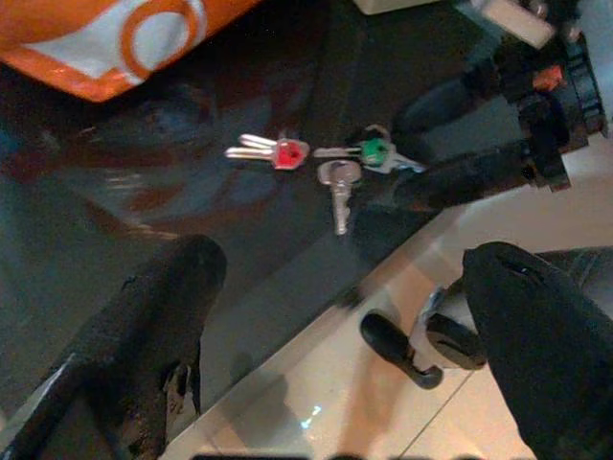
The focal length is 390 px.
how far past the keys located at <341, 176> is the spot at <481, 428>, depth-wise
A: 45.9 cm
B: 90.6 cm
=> A: 45.9 cm
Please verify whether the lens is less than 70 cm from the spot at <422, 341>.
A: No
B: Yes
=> B: Yes
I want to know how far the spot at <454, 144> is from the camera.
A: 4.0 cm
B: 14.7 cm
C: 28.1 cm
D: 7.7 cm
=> C: 28.1 cm
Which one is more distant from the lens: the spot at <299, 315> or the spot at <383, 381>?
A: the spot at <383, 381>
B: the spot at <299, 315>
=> A: the spot at <383, 381>
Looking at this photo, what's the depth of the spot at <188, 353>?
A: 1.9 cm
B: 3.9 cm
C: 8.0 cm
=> C: 8.0 cm
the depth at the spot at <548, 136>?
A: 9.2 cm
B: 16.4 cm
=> B: 16.4 cm
